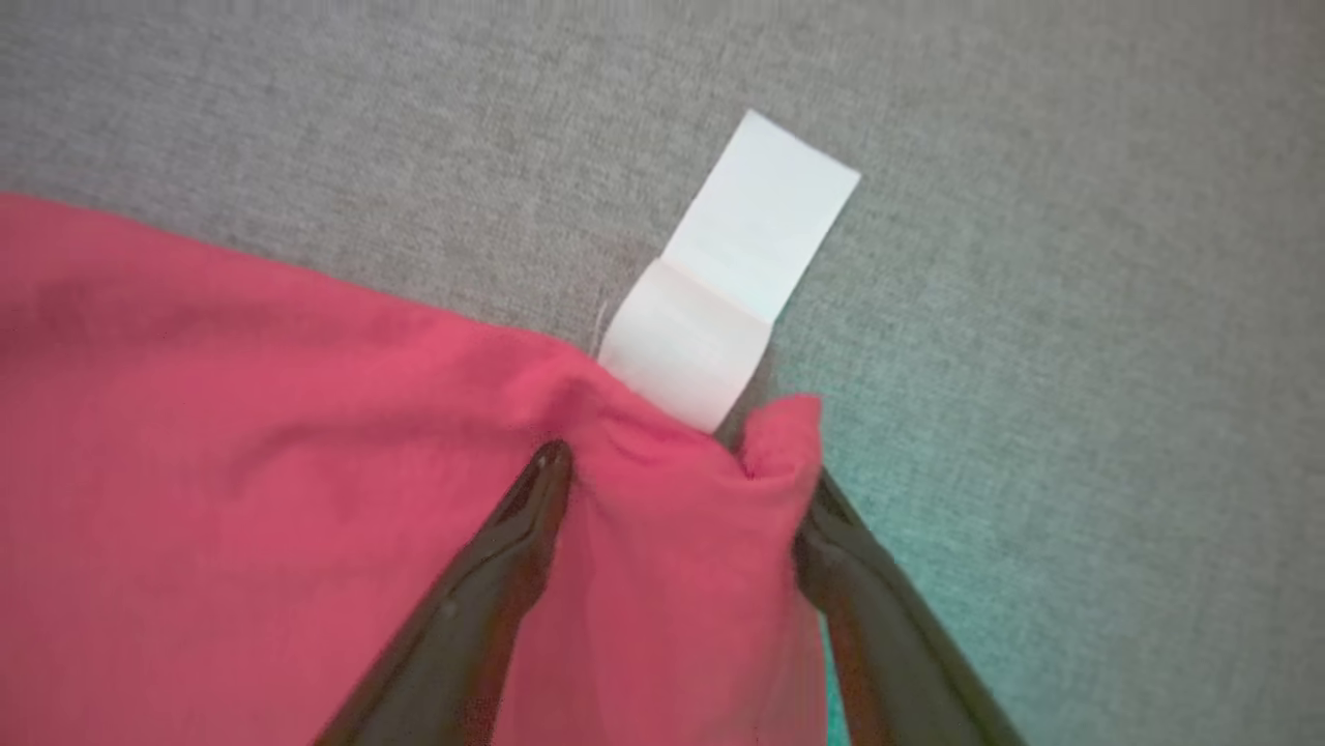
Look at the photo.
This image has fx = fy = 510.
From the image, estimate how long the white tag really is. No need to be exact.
2 in
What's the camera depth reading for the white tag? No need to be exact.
4 in
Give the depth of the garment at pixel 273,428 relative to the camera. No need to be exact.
4 in
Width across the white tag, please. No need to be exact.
1 in
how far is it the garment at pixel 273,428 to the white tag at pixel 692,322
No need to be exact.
3 in
